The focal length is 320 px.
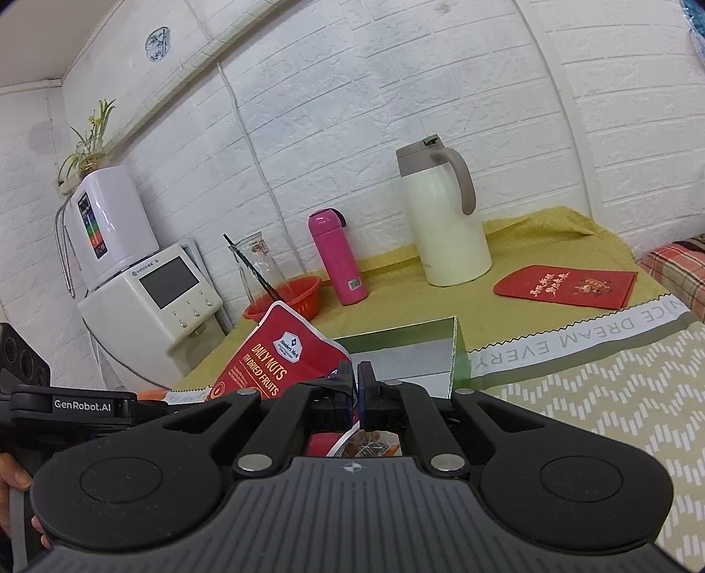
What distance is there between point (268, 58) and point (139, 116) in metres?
0.428

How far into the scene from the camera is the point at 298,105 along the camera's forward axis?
633mm

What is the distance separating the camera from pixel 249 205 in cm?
76.2

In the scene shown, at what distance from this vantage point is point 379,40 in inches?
20.93

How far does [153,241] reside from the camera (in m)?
0.788

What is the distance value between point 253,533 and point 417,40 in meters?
0.727

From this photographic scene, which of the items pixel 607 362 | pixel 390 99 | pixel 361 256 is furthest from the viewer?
pixel 361 256

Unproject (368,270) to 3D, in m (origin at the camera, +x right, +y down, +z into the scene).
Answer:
(0.033, -0.037, 0.729)

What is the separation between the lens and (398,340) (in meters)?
0.349

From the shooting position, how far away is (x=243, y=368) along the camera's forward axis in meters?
0.217

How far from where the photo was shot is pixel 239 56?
0.609 m

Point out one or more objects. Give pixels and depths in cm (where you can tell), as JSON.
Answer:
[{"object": "snack packet", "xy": [365, 440]}, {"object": "brick wall", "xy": [352, 110], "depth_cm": 61.1}]

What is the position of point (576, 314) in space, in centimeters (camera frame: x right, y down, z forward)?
(27.1, 3.3, 33.3)

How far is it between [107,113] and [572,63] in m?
1.149

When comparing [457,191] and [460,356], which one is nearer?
[460,356]

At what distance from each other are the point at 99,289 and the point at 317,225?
656mm

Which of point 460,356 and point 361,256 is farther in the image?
point 361,256

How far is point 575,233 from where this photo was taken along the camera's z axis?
1.748 ft
